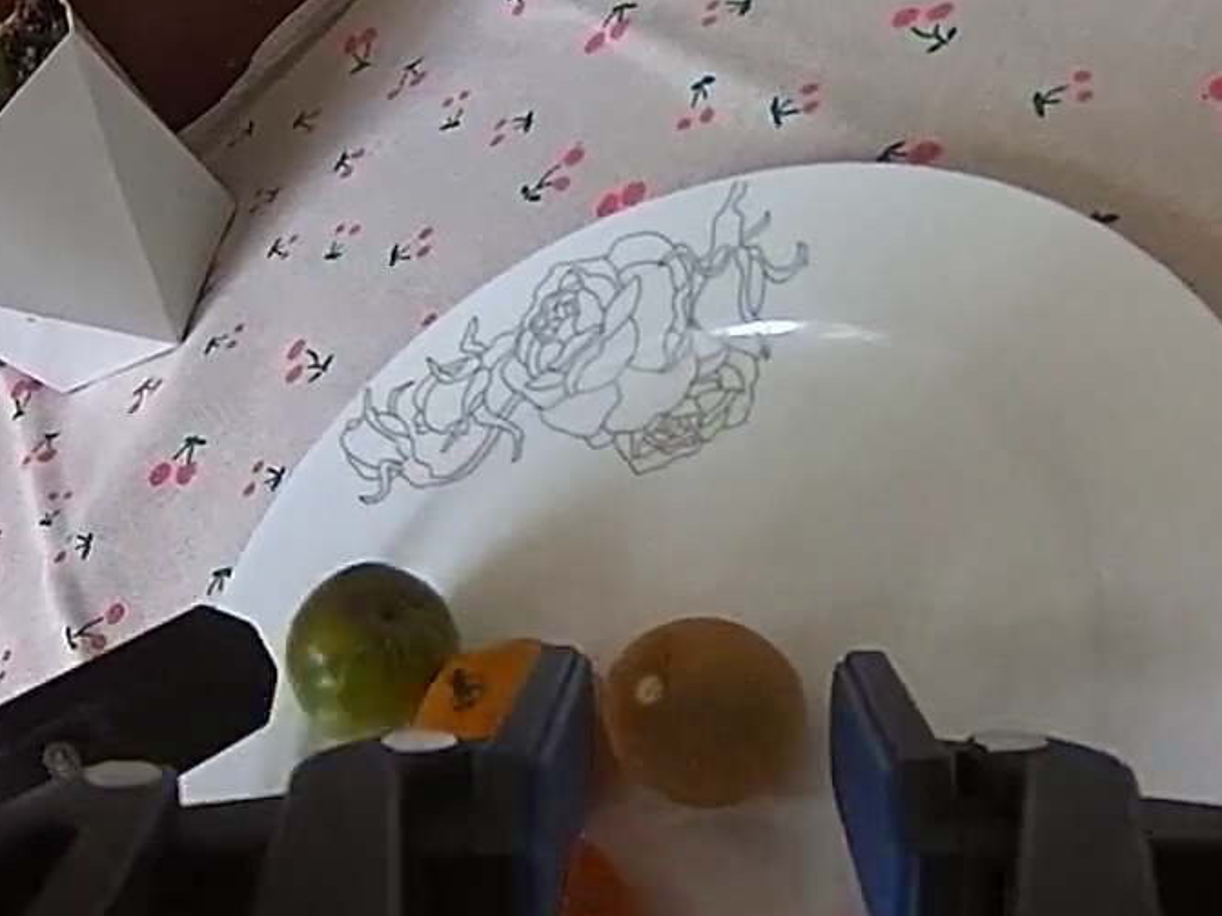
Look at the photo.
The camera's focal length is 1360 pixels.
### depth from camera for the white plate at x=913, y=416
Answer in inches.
Looks like 8.6 in.

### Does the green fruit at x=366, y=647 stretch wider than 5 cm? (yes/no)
no

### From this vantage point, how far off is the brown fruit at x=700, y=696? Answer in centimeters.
It's roughly 17.8 cm from the lens.

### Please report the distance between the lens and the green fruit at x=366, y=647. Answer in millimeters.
It's roughly 195 mm from the lens.

